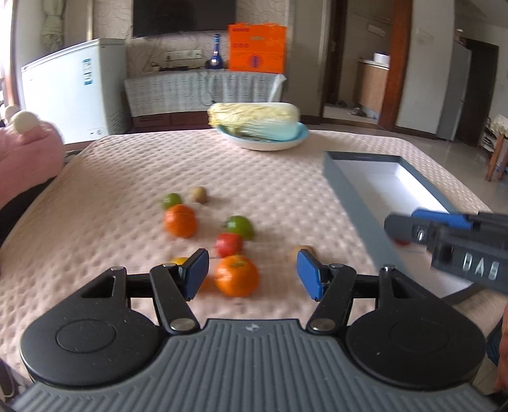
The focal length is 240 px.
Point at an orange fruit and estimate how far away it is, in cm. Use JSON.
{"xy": [237, 276], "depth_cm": 19.4}
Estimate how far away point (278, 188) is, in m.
0.362
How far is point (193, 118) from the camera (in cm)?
173.1
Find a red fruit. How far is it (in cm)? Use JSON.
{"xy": [228, 243], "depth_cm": 22.8}
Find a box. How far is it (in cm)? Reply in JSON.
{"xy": [256, 46], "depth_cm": 144.9}
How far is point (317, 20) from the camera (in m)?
1.646
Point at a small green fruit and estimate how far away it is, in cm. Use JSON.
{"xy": [238, 225], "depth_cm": 25.7}
